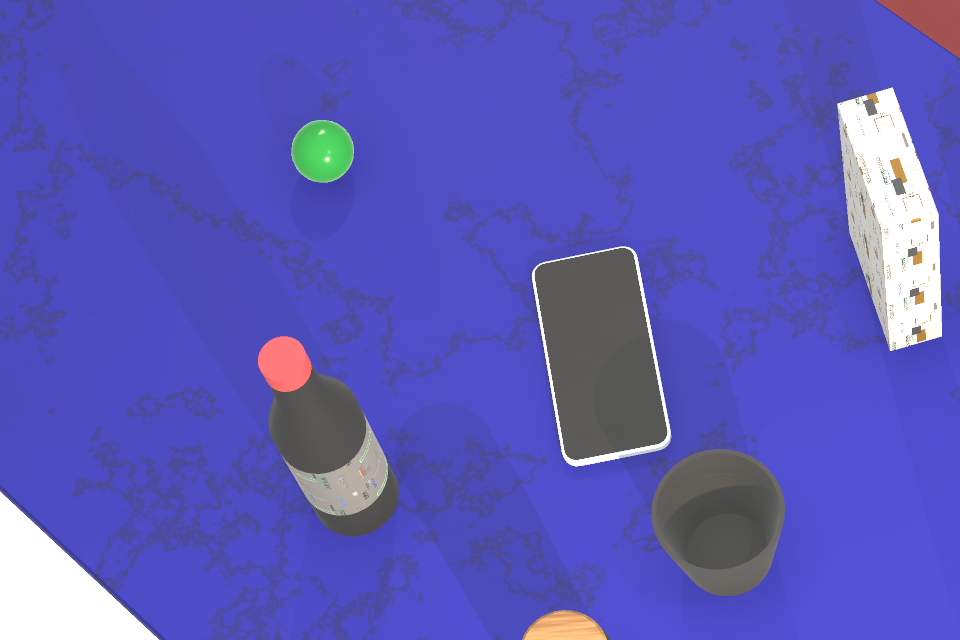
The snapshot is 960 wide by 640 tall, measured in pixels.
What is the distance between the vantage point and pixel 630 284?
77.69 inches

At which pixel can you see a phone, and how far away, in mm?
(600, 356), 1954 mm

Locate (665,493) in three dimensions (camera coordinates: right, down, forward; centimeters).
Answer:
(12.0, 11.3, 183.6)

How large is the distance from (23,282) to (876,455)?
2.071ft

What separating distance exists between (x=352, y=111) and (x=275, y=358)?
381 millimetres

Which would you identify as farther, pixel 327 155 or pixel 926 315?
pixel 327 155

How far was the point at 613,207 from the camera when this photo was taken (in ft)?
6.59

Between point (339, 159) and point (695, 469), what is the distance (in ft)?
1.21

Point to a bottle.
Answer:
(327, 442)

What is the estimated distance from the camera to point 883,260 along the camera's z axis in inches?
71.04

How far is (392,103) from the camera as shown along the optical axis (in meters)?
2.08

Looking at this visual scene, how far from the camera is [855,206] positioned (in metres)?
1.88

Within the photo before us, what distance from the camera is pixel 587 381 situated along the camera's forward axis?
1.95m

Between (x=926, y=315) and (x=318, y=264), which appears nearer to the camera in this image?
(x=926, y=315)

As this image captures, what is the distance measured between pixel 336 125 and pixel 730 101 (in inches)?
11.16

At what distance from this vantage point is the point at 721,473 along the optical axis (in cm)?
185.3

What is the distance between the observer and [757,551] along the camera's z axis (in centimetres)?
188.0

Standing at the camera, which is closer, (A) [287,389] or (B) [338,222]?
(A) [287,389]

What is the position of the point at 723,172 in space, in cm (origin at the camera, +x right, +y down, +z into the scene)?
(17.3, -10.5, 200.8)
